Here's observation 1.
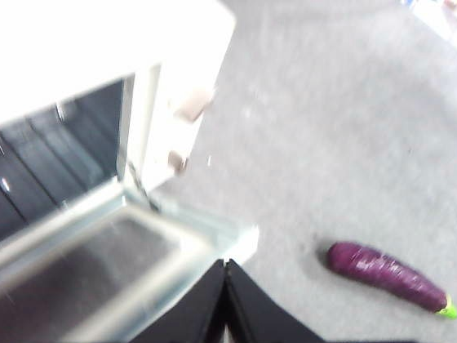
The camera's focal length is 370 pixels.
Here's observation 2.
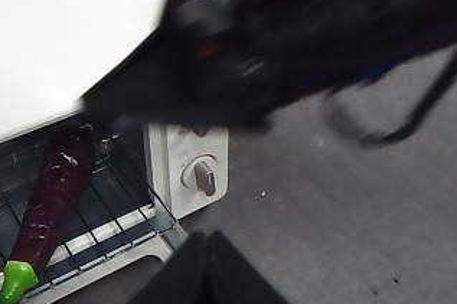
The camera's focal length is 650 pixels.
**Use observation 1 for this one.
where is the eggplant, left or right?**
right

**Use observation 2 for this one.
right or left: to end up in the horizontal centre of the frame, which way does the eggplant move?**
right

